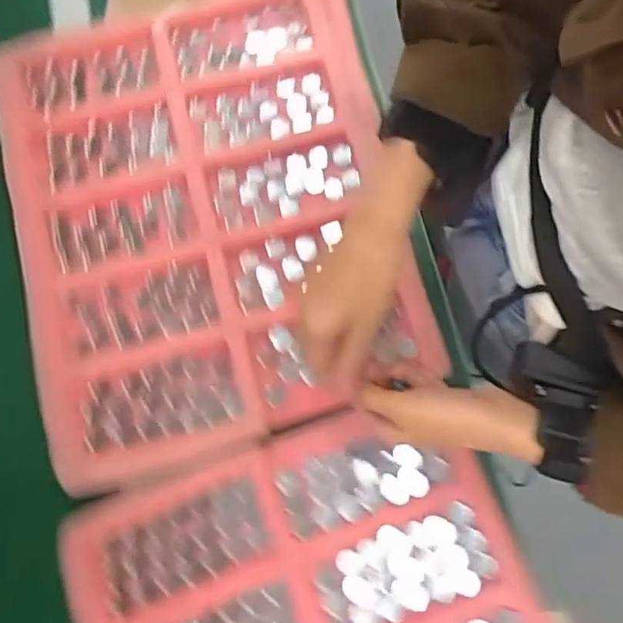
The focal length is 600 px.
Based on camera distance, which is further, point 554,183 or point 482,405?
point 482,405

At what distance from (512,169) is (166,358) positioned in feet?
1.071

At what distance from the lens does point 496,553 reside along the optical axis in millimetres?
479

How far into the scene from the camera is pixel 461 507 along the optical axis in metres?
0.489

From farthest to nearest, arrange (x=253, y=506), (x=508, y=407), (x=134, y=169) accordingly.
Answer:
(x=134, y=169)
(x=253, y=506)
(x=508, y=407)

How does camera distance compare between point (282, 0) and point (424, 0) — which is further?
point (282, 0)

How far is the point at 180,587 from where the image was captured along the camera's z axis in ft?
1.630

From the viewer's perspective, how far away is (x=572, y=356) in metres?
0.406

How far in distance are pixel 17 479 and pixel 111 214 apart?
294 millimetres

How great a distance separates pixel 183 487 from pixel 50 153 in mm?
338

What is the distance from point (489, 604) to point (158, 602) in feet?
0.849

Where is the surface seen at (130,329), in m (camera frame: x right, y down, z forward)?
(-0.162, 0.015, 0.551)

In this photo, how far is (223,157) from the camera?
56.9cm

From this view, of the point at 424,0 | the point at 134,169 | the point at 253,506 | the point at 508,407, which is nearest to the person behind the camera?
the point at 424,0

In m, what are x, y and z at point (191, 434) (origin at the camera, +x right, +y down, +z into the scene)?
(-0.101, 0.104, 0.520)

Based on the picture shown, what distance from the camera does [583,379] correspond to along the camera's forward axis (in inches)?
15.24

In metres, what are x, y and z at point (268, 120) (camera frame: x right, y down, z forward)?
(-0.043, -0.192, 0.591)

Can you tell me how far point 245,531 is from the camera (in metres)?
0.503

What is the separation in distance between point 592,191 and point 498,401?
15.0cm

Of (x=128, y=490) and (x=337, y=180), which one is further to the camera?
(x=337, y=180)

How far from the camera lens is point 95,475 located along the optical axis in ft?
1.667

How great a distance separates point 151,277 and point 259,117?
19.2 cm

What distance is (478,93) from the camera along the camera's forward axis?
33.2 cm
